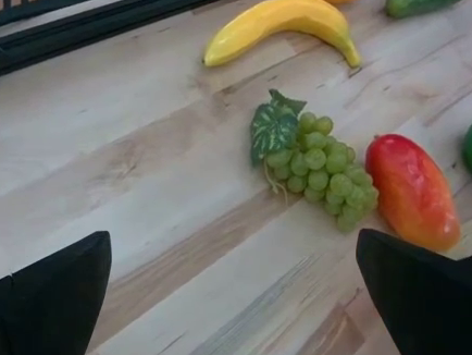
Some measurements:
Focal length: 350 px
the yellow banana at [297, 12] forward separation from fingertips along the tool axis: 32 cm
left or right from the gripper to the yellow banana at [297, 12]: right
